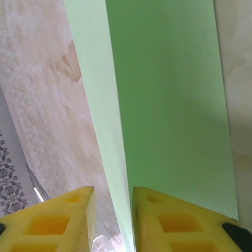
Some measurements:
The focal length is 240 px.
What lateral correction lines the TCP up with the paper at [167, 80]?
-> right 1.9 cm
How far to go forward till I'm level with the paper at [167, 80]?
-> 1.3 cm
